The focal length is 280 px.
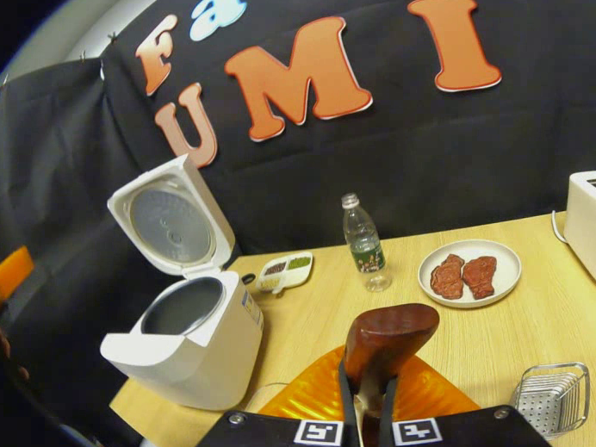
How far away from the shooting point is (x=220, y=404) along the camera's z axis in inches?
12.27

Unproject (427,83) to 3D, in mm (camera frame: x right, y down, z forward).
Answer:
(265, -354, 484)

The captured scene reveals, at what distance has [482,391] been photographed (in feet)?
0.735

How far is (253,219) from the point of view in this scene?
88.6 centimetres

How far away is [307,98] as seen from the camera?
0.614m

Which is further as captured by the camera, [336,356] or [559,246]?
[559,246]

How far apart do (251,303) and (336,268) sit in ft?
0.873

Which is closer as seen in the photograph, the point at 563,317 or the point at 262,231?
the point at 563,317

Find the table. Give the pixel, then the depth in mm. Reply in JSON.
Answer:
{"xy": [586, 329], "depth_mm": 193}

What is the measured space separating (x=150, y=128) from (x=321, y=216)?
0.759 m

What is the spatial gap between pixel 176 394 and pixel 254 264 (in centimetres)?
60.4

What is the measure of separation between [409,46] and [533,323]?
660 mm

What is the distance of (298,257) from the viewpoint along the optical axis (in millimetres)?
787

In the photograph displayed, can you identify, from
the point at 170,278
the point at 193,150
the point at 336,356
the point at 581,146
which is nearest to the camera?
the point at 336,356

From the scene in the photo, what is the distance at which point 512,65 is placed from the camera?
36.8 cm

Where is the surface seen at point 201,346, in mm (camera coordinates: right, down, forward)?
(-138, 181, 320)

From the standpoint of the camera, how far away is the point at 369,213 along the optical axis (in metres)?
0.709

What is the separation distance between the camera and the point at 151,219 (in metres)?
0.482
